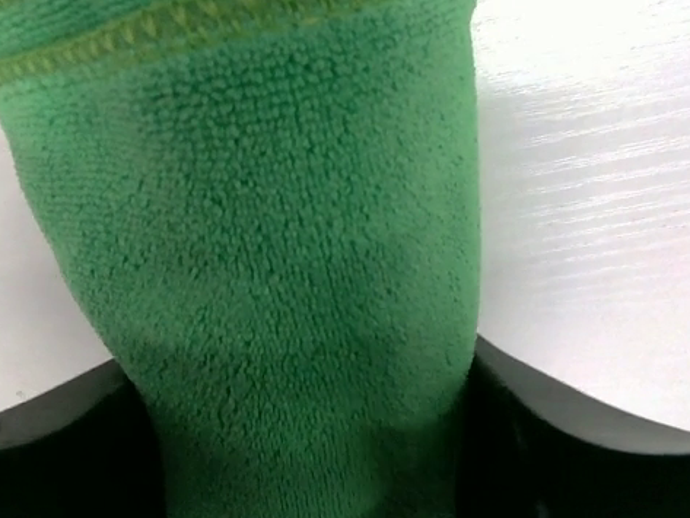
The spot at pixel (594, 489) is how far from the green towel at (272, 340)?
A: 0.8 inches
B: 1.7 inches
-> B
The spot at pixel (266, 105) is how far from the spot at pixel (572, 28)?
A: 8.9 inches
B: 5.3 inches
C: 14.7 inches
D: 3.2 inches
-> D
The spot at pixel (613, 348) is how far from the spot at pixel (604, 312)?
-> 0.4 inches
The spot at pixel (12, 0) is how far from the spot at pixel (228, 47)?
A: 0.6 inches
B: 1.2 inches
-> B
